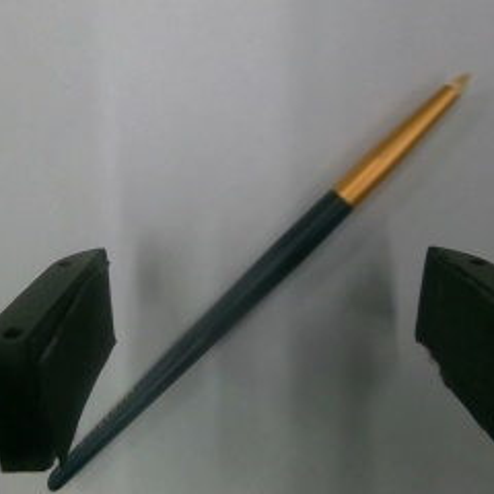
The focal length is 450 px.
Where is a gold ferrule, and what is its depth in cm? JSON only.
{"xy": [369, 171], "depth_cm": 10.8}
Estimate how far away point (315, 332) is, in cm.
11.7
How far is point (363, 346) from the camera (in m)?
0.116
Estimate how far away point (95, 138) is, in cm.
12.0
